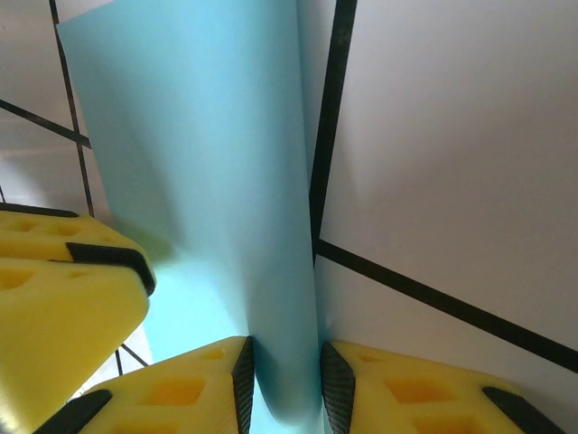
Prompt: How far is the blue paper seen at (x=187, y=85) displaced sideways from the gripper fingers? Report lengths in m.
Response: Left 0.025 m

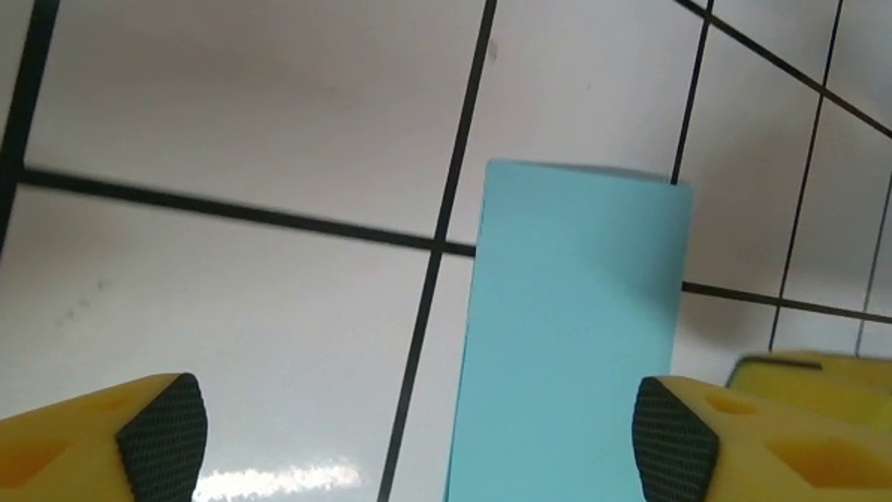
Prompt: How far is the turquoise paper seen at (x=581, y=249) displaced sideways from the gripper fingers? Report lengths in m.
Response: Right 0.054 m

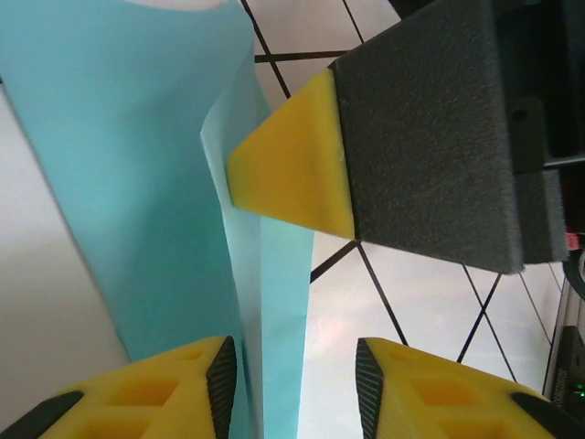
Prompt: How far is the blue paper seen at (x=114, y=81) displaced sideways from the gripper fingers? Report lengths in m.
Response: Left 0.061 m

